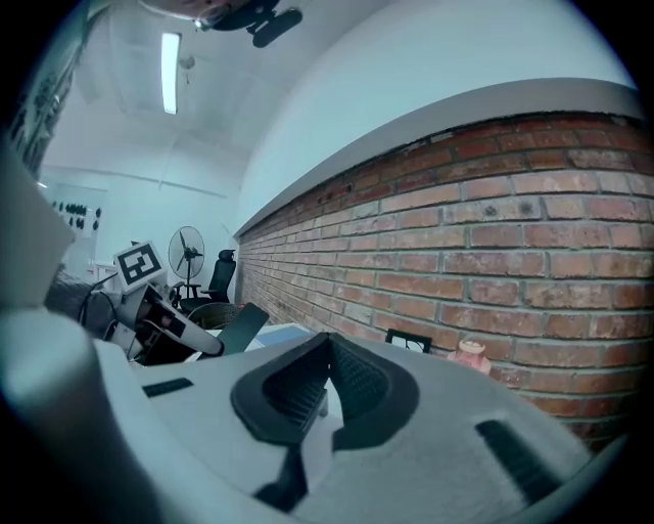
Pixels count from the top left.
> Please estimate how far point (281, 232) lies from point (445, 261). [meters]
Roughly 0.984 meters.
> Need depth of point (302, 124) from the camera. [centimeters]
Roughly 72.7 centimeters.
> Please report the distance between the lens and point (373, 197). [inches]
Roughly 19.5 inches.
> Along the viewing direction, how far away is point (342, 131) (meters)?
0.434 meters, roughly.
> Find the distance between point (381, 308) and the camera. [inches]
Depth: 16.7 inches.
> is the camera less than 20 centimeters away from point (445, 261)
No
